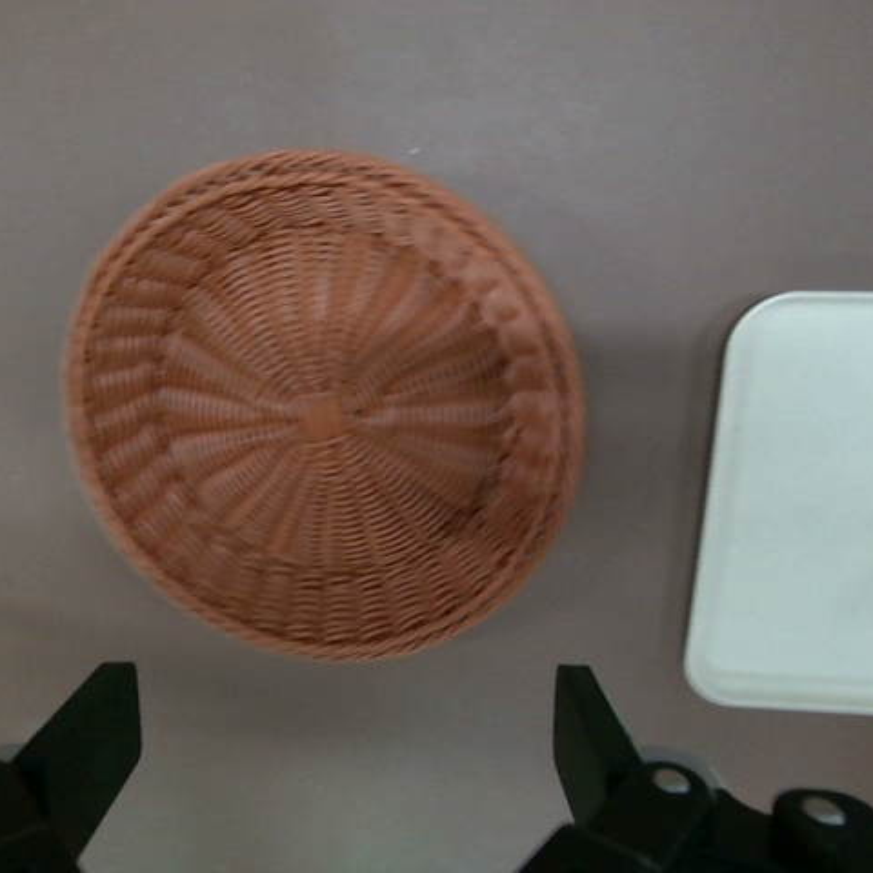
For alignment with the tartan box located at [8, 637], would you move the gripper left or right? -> I can't spot any tartan box.
Along the gripper's pointing direction, how far is the fingertip plane from the tray? -> 252 millimetres
